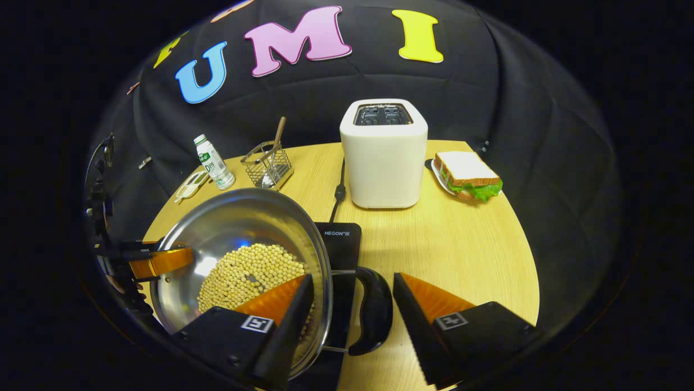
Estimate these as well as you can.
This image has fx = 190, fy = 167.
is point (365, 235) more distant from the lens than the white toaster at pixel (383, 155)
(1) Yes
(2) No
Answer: 1
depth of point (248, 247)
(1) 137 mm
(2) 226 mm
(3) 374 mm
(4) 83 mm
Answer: 2
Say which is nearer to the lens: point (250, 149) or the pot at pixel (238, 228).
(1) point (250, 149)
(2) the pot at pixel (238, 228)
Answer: 2
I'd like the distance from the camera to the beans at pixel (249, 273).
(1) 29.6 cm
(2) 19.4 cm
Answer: 2
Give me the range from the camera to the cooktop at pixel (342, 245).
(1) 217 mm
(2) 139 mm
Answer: 1
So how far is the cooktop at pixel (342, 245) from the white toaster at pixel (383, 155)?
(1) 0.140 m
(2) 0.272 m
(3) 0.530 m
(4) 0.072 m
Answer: 1
